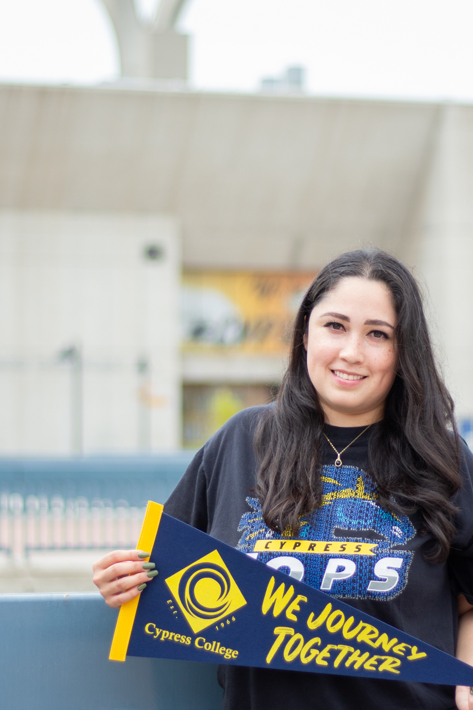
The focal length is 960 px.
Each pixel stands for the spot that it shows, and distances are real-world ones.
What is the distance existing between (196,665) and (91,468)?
1188 centimetres

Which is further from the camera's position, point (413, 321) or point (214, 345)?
point (214, 345)

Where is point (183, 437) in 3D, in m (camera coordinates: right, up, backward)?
(-2.15, -3.36, -39.39)

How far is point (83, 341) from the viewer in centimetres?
3580

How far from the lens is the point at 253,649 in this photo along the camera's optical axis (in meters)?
2.06

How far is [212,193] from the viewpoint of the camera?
36.0m

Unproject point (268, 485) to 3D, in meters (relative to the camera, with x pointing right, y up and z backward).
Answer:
(0.07, -0.29, -2.12)

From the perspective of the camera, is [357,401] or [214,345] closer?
[357,401]

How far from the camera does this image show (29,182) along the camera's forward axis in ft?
114

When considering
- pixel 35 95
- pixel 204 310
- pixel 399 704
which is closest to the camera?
pixel 399 704

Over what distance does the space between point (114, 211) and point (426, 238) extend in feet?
39.1

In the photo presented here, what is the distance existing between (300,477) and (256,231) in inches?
1403

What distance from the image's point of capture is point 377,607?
2.07 m

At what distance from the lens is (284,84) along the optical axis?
1849 inches

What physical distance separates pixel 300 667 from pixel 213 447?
524mm

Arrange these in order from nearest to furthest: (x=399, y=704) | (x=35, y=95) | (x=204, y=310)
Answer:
1. (x=399, y=704)
2. (x=35, y=95)
3. (x=204, y=310)

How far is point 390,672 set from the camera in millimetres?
2003

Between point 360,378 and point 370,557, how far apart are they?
0.40 m

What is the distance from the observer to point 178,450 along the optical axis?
3618 cm

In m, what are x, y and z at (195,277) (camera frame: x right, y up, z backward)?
(-1.65, 3.11, -38.76)

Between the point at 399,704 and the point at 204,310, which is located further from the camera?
the point at 204,310

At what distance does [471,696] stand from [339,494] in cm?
49

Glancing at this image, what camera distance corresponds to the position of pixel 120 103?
33.3 metres
